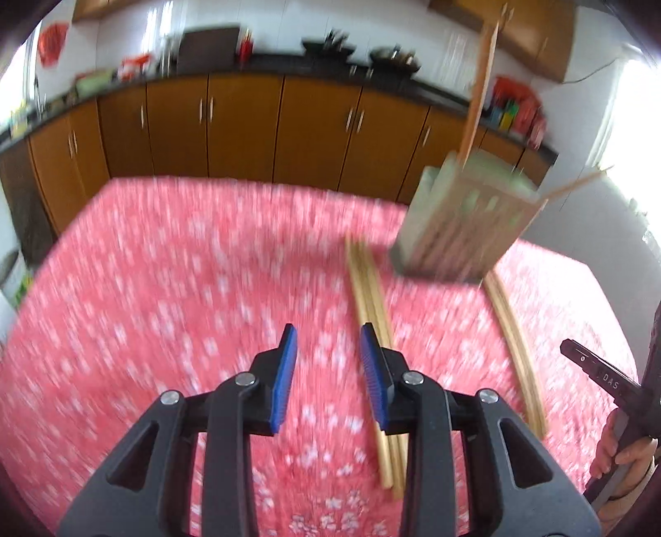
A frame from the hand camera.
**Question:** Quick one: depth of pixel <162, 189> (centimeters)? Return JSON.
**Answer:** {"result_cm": 30.1}

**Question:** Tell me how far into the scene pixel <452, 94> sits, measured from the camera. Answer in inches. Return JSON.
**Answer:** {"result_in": 55.8}

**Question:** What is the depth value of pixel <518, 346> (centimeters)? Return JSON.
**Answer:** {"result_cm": 23.3}

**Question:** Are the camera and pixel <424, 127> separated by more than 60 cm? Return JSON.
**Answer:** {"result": true}

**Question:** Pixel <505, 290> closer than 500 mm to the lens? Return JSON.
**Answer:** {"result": true}

